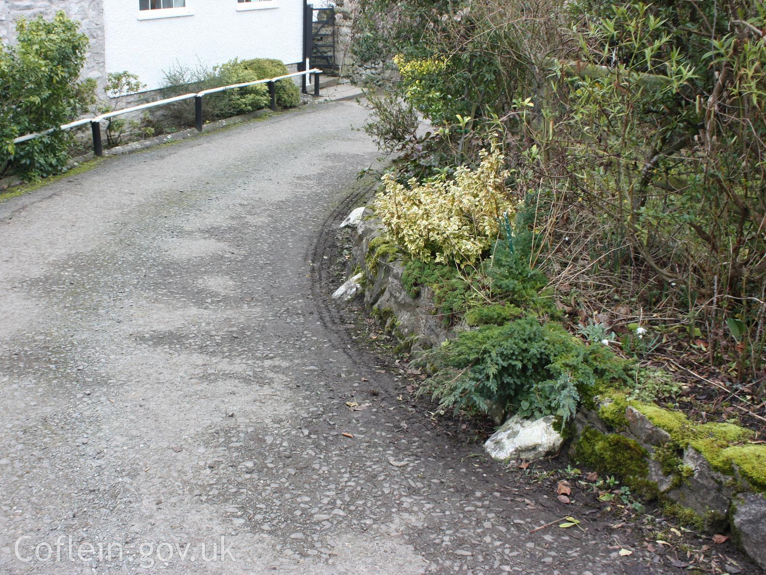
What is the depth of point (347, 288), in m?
6.668
